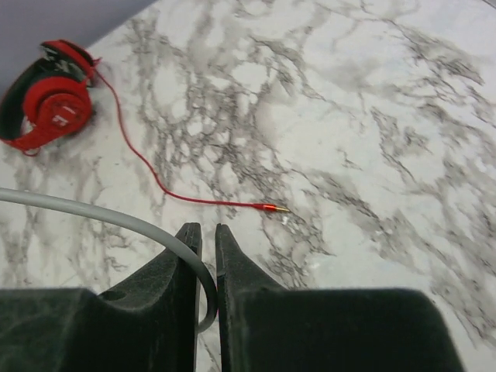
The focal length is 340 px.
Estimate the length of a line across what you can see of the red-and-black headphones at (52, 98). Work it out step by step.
Real size ≈ 17.5 cm
Edge pixels: (16, 148), (86, 52)
Size in the image = √((86 − 16)² + (148 − 52)²) = 119 px
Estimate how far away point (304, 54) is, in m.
0.42
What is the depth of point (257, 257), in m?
0.34
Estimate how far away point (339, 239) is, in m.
0.32
